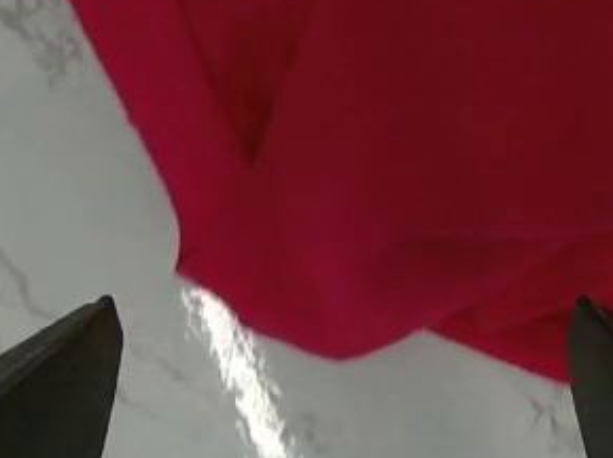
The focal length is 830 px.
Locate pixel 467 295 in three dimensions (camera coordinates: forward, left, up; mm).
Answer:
(191, -37, -15)

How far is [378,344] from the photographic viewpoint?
7.93 inches

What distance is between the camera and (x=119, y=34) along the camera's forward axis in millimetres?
199

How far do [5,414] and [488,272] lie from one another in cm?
11.5

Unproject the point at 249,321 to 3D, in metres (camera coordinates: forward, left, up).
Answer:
(0.207, 0.014, -0.023)

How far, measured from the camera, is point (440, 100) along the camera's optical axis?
181mm

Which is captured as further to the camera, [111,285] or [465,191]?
[111,285]

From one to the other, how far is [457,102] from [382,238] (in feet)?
0.11

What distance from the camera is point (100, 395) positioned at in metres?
0.14

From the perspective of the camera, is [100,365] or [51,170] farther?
[51,170]

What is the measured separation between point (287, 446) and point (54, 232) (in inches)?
3.22

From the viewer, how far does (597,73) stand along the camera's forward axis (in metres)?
0.18

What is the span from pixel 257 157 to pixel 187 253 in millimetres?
31

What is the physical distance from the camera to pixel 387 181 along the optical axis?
0.606 ft

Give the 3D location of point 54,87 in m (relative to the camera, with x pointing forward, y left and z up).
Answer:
(0.209, 0.063, 0.035)

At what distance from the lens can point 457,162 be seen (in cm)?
18.2

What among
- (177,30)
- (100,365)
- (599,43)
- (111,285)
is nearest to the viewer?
(100,365)

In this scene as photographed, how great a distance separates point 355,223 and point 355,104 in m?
0.03

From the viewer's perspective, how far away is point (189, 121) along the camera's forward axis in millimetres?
200

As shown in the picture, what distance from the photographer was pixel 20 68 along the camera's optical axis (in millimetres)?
210

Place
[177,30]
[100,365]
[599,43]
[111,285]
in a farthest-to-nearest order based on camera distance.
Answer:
[111,285] → [177,30] → [599,43] → [100,365]

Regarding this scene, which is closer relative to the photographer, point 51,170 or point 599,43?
point 599,43
